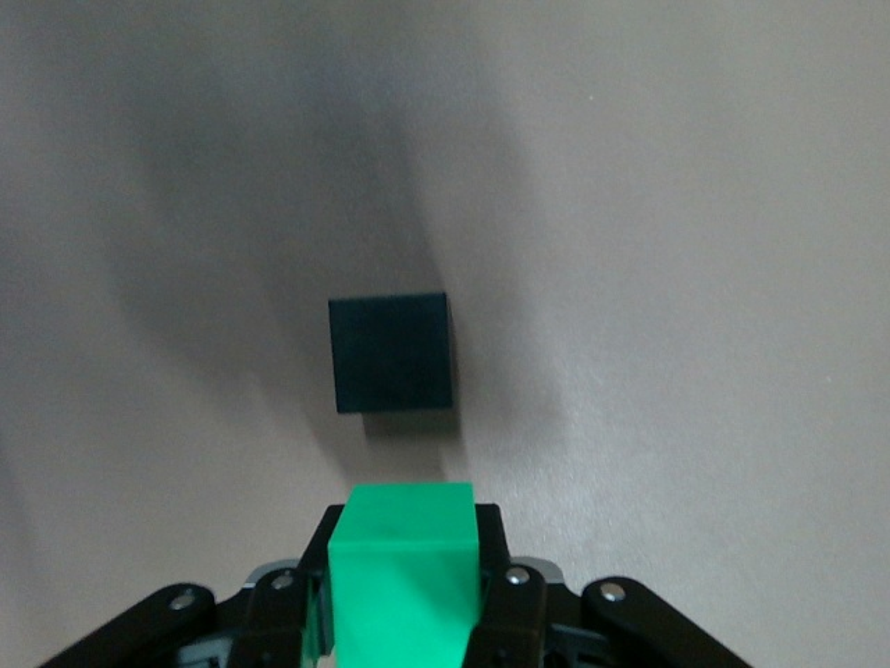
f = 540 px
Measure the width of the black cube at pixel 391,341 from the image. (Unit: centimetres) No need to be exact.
Just about 3 cm.
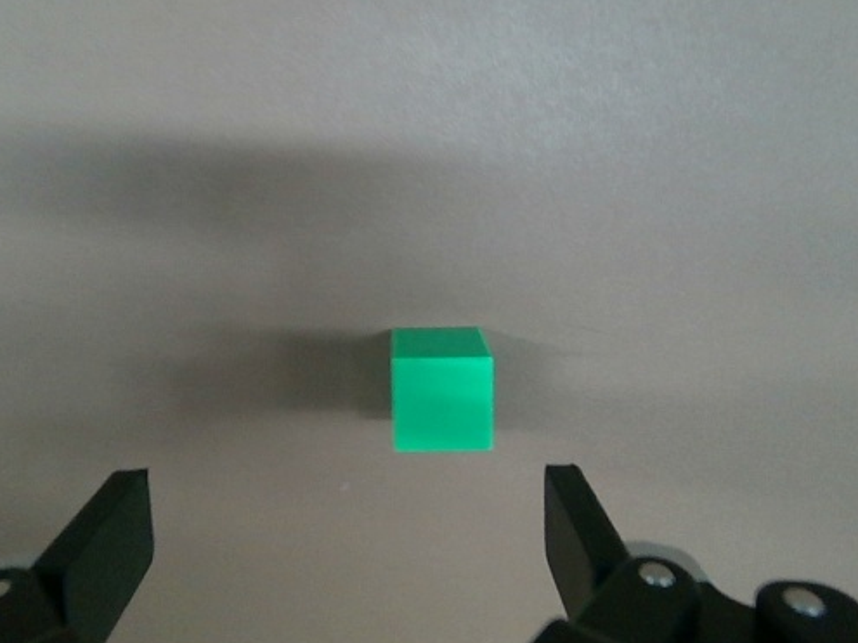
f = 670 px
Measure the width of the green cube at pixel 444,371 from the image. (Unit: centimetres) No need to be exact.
Just about 3 cm.
